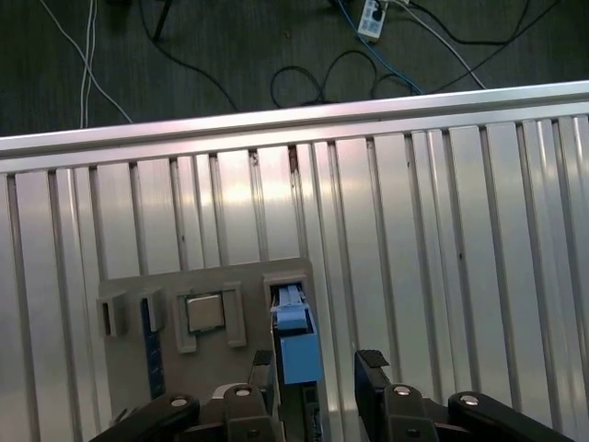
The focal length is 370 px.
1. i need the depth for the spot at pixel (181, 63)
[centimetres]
That's 120.8 cm.
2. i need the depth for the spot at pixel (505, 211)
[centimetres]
That's 37.7 cm.
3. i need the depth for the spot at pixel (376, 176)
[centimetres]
That's 37.8 cm.
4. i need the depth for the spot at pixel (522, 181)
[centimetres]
That's 37.8 cm.
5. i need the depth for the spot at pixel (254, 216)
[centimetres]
That's 36.6 cm.
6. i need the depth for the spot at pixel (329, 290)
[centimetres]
That's 36.7 cm.
